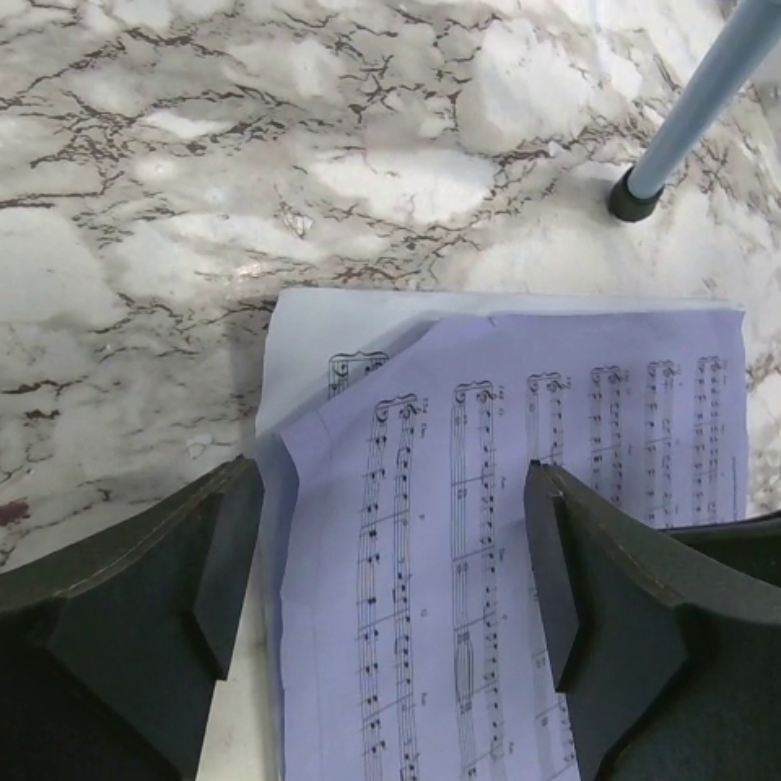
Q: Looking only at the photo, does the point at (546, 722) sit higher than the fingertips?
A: No
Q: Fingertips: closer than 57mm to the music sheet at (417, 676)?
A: No
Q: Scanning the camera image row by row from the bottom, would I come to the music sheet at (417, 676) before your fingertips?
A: Yes
